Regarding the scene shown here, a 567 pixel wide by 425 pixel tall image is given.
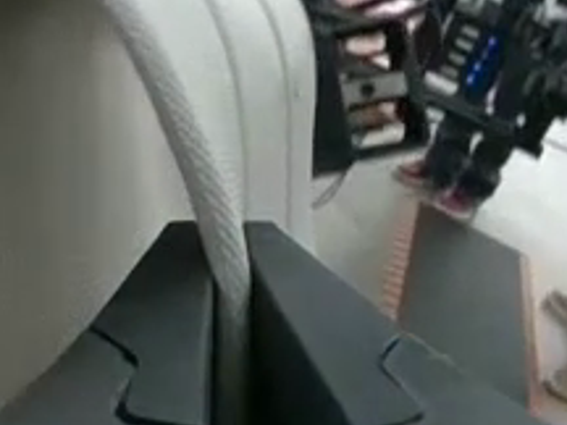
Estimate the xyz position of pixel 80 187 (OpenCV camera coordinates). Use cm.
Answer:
(-3.7, -0.4, 15.0)

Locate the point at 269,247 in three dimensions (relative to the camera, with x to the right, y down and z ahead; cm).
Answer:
(-0.2, 0.4, 9.8)

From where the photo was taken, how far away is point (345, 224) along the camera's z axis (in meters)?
3.055

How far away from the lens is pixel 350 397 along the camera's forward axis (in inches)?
2.63

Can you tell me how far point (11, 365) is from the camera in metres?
0.145

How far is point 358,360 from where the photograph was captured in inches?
2.83

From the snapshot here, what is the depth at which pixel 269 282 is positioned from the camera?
87mm

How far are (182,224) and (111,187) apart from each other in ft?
0.170

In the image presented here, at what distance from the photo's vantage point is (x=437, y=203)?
11.530 ft

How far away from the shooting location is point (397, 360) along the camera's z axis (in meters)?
0.072

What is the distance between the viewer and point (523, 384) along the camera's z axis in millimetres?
2703

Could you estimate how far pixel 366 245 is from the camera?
2995mm

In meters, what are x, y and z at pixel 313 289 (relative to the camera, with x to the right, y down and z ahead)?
(0.003, 0.007, 0.086)

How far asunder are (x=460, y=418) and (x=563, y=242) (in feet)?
12.483
